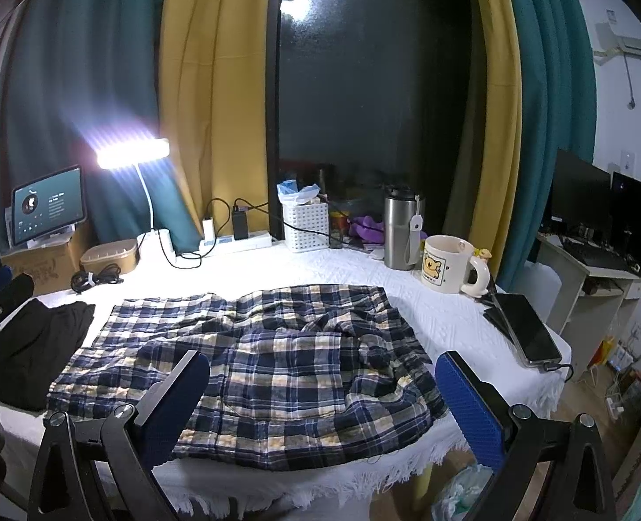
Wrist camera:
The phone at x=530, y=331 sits 12.2in from the camera.
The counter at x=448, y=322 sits 15.1in from the camera.
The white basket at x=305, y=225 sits 24.5in from the camera.
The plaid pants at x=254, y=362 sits 11.1in from the camera.
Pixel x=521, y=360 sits 10.9in from the camera.
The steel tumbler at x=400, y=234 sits 20.1in from the camera.
